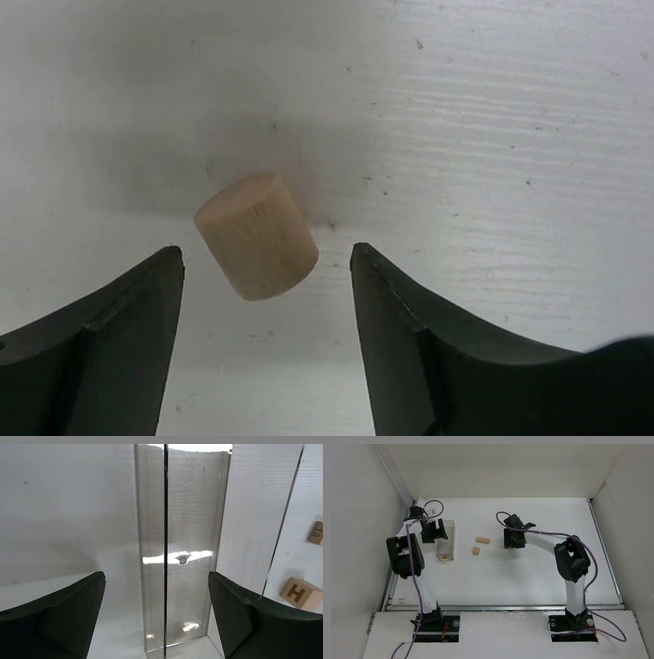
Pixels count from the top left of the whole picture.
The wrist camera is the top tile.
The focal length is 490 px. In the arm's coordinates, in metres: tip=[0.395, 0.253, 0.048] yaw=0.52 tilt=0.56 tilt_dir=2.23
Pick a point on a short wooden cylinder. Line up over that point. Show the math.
Short wooden cylinder: pixel (257, 234)
Where the gripper would land: (267, 254)
Offset right in the picture ~ -0.002 m
Offset up in the picture ~ 0.008 m
Picture right, in the arm's axes = (cos(yaw), sin(yaw)) = (cos(0.52), sin(0.52)) = (0.868, 0.497)
Picture up, in the arm's axes = (-sin(yaw), cos(yaw)) = (-0.497, 0.868)
Move = offset right * picture right + offset up * picture up = -0.002 * (0.868, 0.497) + 0.008 * (-0.497, 0.868) = (-0.006, 0.006) m
Target = tip + move = (0.395, 0.253) + (-0.006, 0.006) = (0.389, 0.259) m
Distance to move = sqrt((-0.006)**2 + 0.006**2) = 0.008 m
Already lined up (within 0.02 m)? 0.008 < 0.02, so yes
